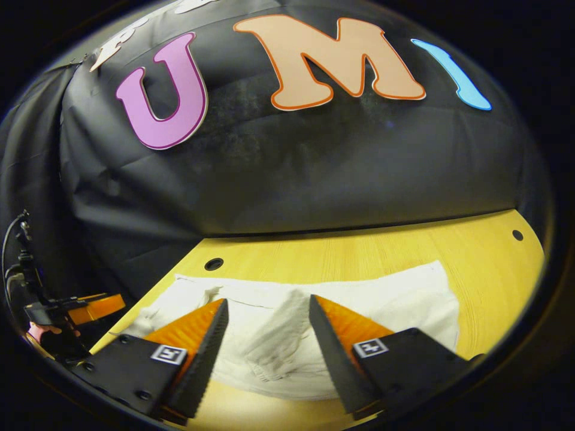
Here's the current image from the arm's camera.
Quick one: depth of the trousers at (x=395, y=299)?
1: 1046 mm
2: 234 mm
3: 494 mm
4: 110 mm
2: 234 mm
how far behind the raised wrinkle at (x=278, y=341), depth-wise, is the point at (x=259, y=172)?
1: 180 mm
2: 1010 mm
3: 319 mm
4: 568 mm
1: 180 mm
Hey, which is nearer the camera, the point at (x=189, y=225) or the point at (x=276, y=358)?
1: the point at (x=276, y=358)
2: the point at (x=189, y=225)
1: the point at (x=276, y=358)
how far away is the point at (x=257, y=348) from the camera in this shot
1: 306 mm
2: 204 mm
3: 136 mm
2: 204 mm
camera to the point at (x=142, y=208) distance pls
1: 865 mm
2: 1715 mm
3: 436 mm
3: 436 mm
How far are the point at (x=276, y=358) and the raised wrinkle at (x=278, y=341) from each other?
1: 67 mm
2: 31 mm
2: 31 mm
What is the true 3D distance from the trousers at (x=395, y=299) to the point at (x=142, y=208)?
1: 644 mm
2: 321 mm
1: 644 mm
